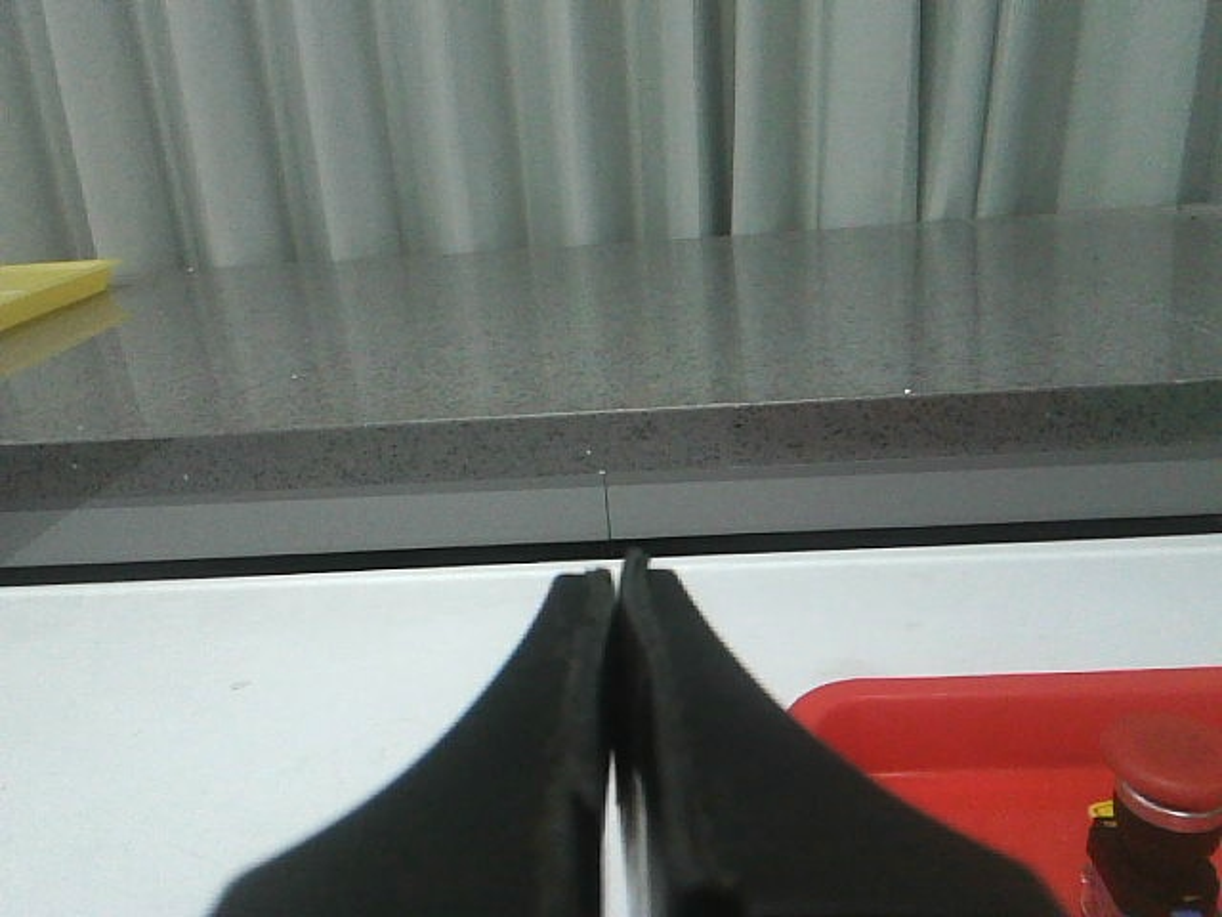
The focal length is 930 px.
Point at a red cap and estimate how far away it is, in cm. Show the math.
Location: (1165, 755)
Opposite edges: (1161, 713), (1161, 826)
Span in pixels = 826 - 713 = 113 px
Physical span ≈ 3.3 cm
Distance from the camera = focal length · physical span / span in pixels = 930 · 3.3 / 113 = 27.2 cm
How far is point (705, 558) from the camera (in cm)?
56.7
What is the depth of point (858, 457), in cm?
54.0
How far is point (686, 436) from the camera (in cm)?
54.3
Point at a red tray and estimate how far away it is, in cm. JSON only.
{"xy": [995, 753], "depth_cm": 37.7}
